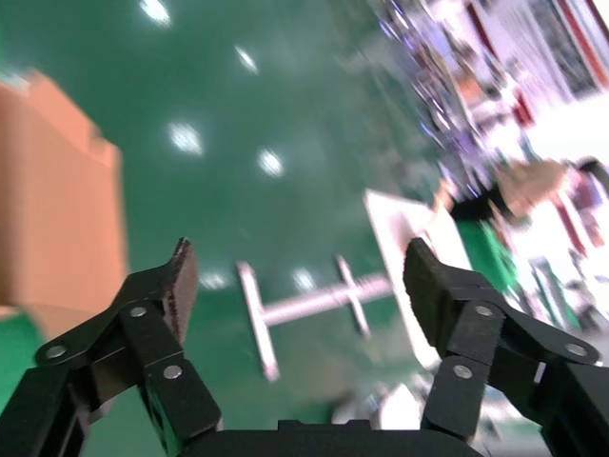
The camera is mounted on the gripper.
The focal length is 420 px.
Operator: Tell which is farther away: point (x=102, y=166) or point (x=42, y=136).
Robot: point (x=102, y=166)
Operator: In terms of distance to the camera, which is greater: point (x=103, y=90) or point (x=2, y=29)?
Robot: point (x=103, y=90)
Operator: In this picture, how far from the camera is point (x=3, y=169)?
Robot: 16.5 inches
